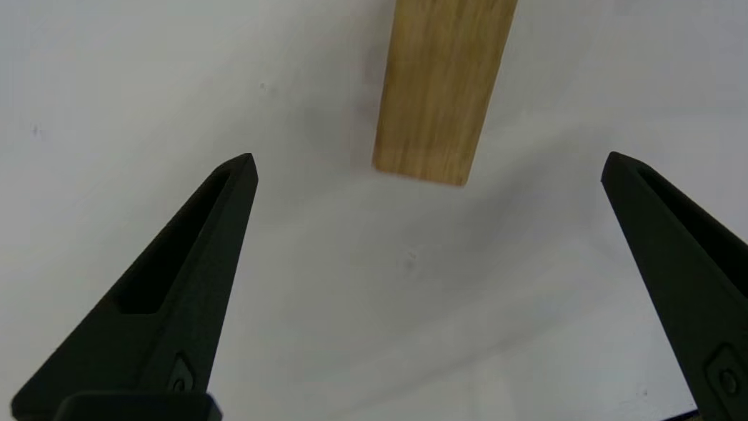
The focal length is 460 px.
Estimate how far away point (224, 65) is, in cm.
15.4
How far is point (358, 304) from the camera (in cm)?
20.8
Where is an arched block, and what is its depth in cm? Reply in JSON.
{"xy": [448, 75], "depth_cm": 12.2}
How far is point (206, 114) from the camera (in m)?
0.164
